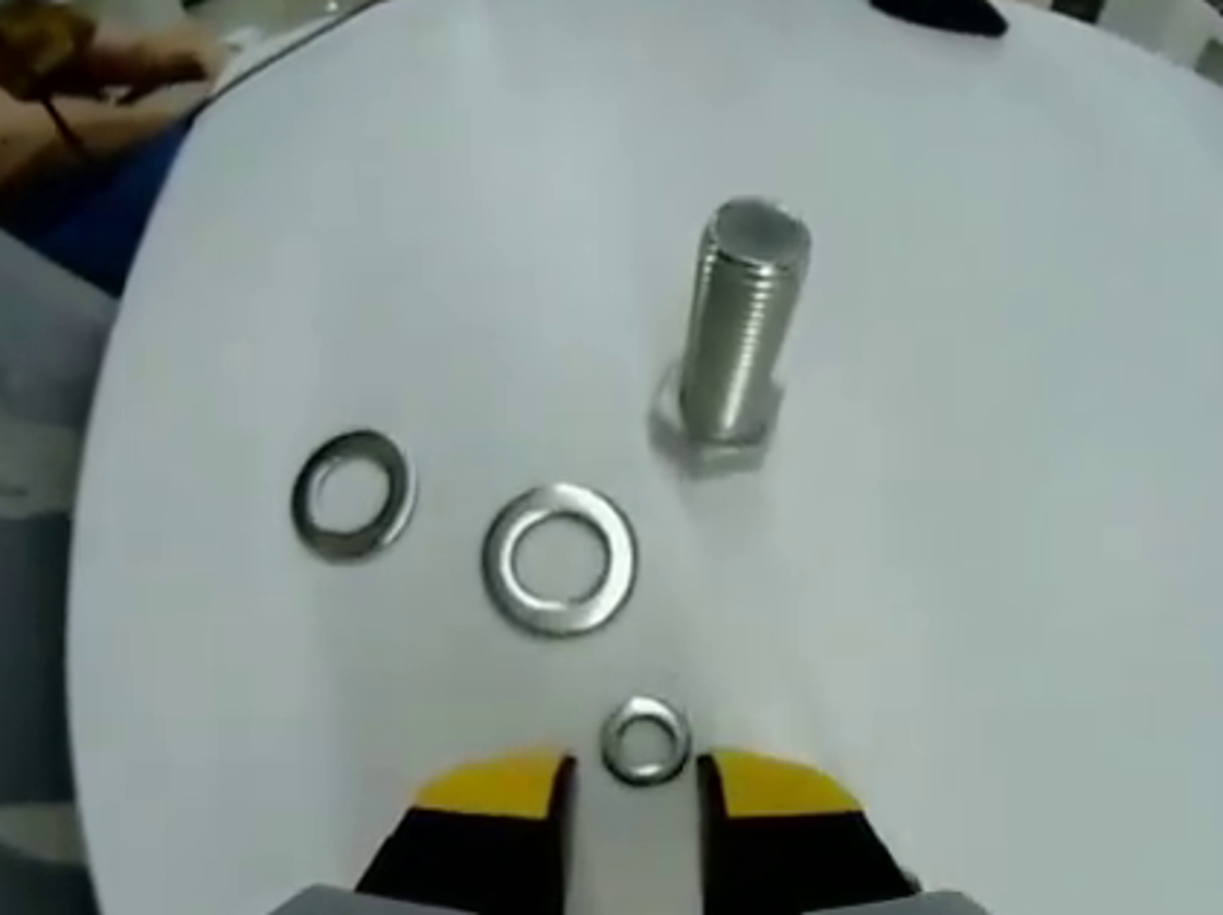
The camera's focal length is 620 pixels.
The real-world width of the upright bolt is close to 0.7 in.
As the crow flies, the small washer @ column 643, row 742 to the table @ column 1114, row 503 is 6.1 in.
